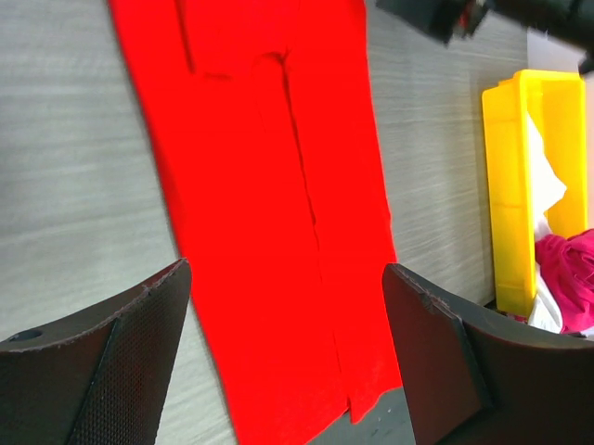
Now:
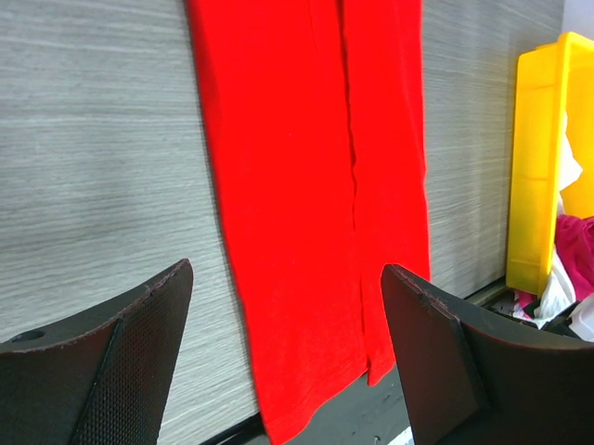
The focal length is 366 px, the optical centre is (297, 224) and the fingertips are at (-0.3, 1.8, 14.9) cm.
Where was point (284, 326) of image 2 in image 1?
[258, 377]
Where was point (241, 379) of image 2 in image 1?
[222, 428]
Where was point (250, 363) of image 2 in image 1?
[228, 412]
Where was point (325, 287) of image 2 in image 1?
[296, 336]
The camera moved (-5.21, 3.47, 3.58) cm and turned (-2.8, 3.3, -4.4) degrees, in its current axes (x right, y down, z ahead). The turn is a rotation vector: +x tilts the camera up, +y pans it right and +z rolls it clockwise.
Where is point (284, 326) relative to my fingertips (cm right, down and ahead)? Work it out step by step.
In image 1: (258, 377)
Lens distortion: small
With the camera's turn undone = (258, 377) rotated by (2.8, -3.3, 4.4) degrees = (227, 353)
Disparity in x = 227 - 284 = -57 px
Pixels from centre = 227 - 297 = -70 px
Depth = (focal length * move right - pixels from centre * move ahead) / disparity = (366 * (-5.21) - (-70) * 3.58) / (-57) = (-1906.86 - (-250.6)) / (-57) = -1656.26 / (-57) = 29.1 cm
Right of the camera = (x - centre x) * depth / focal length = (284 - 297) * 29.1 / 366 = -1.0 cm
Down from the camera = (y - centre y) * depth / focal length = (326 - 224) * 29.1 / 366 = 8.1 cm
From the fingertips = (right, down, depth) - fingertips = (-1.0, 8.1, 29.1) - (-0.3, 1.8, 14.9) = (-0.7, 6.3, 14.2) cm
Between the fingers? no
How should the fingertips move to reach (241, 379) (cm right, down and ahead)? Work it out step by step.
In image 1: (222, 428)
Lens distortion: small
With the camera's turn undone = (222, 428) rotated by (2.8, -3.3, 4.4) degrees = (187, 401)
Disparity in x = 187 - 241 = -54 px
Pixels from centre = 187 - 297 = -110 px
Depth = (focal length * move right - pixels from centre * move ahead) / disparity = (366 * (-5.21) - (-110) * 3.58) / (-54) = (-1906.86 - (-393.8)) / (-54) = -1513.06 / (-54) = 28.0 cm
Right of the camera = (x - centre x) * depth / focal length = (241 - 297) * 28.0 / 366 = -4.3 cm
Down from the camera = (y - centre y) * depth / focal length = (379 - 224) * 28.0 / 366 = 11.9 cm
From the fingertips = (right, down, depth) - fingertips = (-4.3, 11.9, 28.0) - (-0.3, 1.8, 14.9) = (-4.0, 10.1, 13.1) cm
Between the fingers? no
